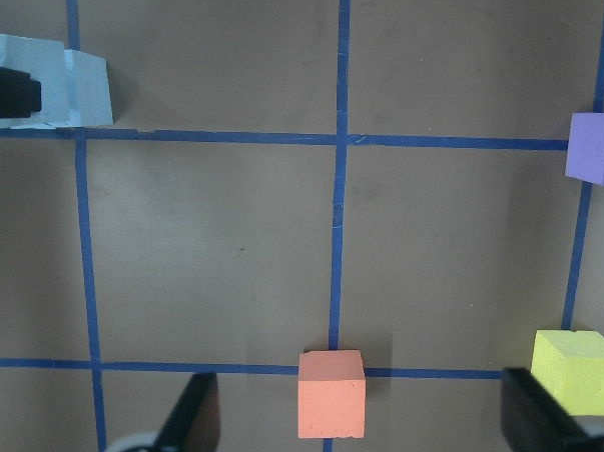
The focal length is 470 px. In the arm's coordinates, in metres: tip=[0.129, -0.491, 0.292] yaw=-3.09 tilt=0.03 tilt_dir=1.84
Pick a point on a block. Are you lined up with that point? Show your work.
Block: at (331, 375)
Where the gripper would land: (335, 233)
Error right in the image ≈ -0.007 m
Error up in the image ≈ -0.124 m
Image right, in the arm's axes = (cos(yaw), sin(yaw)) = (cos(-3.09), sin(-3.09)) = (-0.999, -0.052)
Image up, in the arm's axes = (-sin(yaw), cos(yaw)) = (0.052, -0.999)
Move = error right × image right + error up × image up = -0.007 × (-0.999, -0.052) + (-0.124) × (0.052, -0.999) = (0.001, 0.124) m
Goal = tip + move = (0.129, -0.491) + (0.001, 0.124) = (0.130, -0.367) m
Distance to move = √(0.001² + 0.124²) = 0.124 m
Lined up (within 0.02 m)? 0.124 ≥ 0.02, so no
